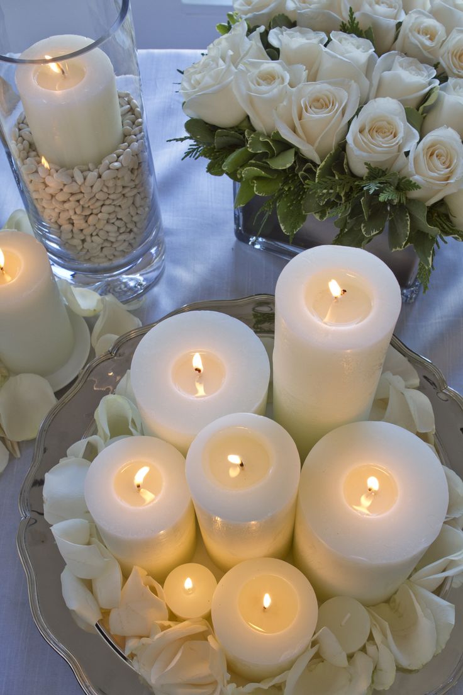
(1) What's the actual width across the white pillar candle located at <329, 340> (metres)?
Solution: around 0.066 m
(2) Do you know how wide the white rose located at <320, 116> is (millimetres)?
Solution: around 59 mm
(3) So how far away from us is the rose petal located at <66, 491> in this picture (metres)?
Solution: around 0.711 m
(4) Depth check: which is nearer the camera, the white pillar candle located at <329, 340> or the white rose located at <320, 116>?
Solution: the white pillar candle
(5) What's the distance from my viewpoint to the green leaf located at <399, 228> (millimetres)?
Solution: around 752 mm
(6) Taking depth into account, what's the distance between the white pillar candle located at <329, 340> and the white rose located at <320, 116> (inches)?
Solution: around 7.7 in
